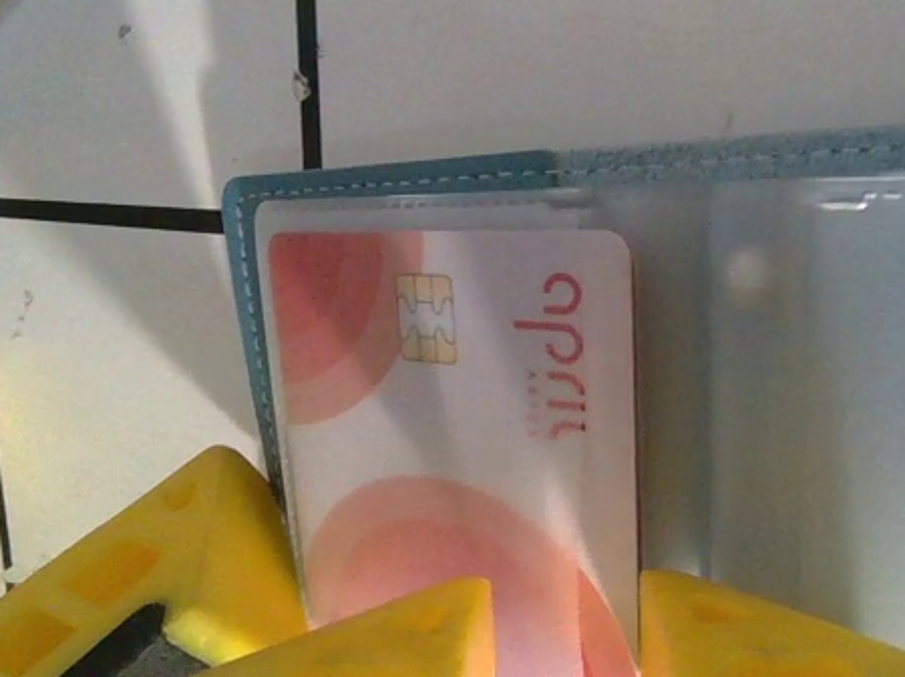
Input: If the camera rolled a half turn around its lens axis, which side of the image would the holder at (x=775, y=376) be on, left or right?
A. left B. right
Output: A.
Input: To move the holder at (x=775, y=376) toward the frame edge it is already nearest, should the wrist yaw right or left?
A. left B. right
Output: A.
